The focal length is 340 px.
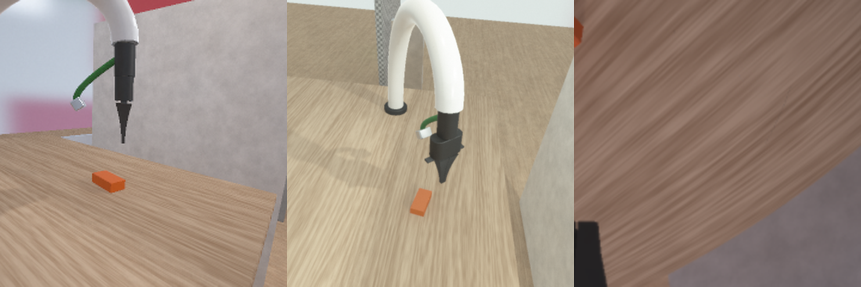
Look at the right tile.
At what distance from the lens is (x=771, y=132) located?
0.744 ft

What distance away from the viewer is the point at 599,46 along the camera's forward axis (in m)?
0.16

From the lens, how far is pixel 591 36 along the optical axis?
153 millimetres

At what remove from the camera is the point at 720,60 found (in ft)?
0.60

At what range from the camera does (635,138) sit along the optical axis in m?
0.20

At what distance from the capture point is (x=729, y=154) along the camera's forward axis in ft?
0.75
